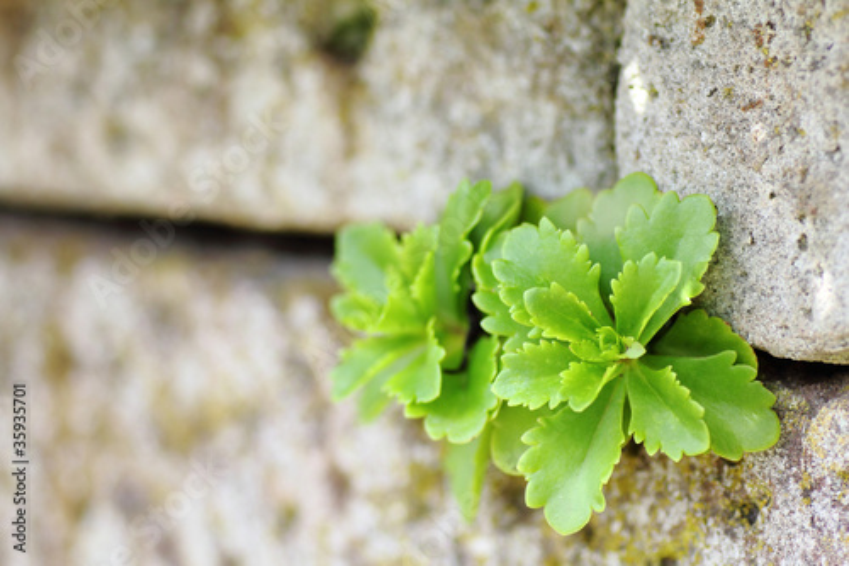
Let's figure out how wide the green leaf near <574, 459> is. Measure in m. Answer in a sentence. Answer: Side to side, the width of the green leaf near <574, 459> is about 0.019m.
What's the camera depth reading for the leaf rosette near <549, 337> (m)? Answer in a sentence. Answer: The z-distance from the camera to the leaf rosette near <549, 337> is 0.200m.
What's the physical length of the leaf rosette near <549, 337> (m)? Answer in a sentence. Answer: At full length, the leaf rosette near <549, 337> measures close to 0.092m.
